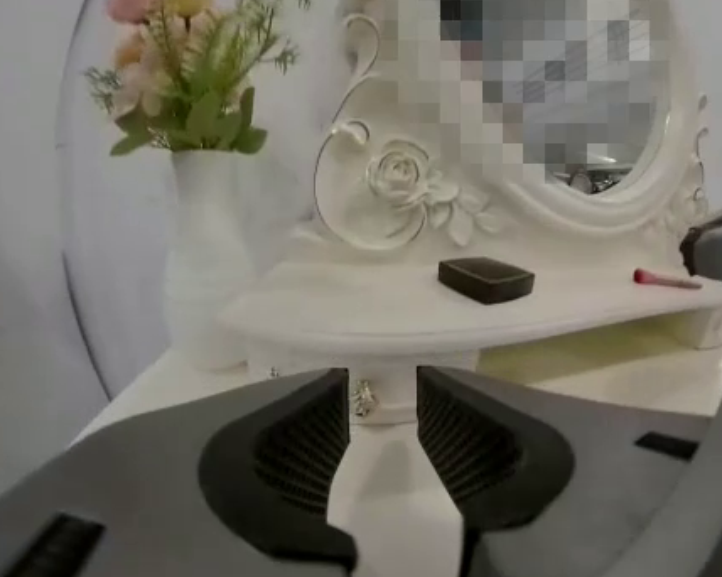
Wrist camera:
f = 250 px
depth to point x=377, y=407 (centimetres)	18.0
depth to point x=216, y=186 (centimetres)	19.5
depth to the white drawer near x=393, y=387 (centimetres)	17.2
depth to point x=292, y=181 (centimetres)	24.9
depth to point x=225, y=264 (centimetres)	21.0
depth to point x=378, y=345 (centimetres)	14.4
